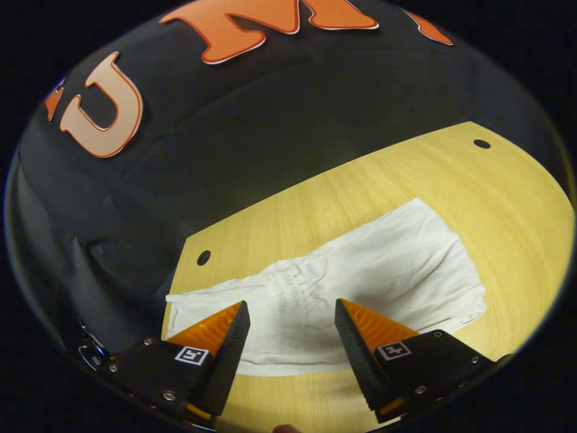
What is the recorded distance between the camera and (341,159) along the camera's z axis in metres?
0.45

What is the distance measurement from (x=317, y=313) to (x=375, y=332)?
0.580ft

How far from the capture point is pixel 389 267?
231mm

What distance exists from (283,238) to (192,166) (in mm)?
280

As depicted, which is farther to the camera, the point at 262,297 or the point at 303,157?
the point at 303,157

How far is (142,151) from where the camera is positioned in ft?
1.05

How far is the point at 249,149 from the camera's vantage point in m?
0.39

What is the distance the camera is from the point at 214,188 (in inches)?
18.17

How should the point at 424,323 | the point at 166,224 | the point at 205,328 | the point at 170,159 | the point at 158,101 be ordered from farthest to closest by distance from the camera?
1. the point at 166,224
2. the point at 170,159
3. the point at 158,101
4. the point at 424,323
5. the point at 205,328

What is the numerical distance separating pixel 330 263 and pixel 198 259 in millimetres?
400

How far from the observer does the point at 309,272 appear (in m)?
0.30

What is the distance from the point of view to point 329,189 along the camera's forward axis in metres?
0.44

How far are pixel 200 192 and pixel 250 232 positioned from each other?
0.590ft

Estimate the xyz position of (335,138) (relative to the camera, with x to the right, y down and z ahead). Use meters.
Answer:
(0.107, -0.199, 0.393)

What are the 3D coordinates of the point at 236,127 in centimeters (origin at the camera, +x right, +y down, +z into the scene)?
(-10.2, -20.2, 33.6)

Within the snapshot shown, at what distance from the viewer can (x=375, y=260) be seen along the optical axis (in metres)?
0.25

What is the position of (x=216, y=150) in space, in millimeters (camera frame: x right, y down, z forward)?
(-154, -162, 372)

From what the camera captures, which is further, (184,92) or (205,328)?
(184,92)

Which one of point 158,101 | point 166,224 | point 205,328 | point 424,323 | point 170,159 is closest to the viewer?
point 205,328

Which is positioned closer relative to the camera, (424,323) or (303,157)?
(424,323)

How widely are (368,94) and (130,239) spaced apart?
86.9cm

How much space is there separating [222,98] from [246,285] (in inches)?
15.97

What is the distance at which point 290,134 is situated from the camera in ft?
1.22
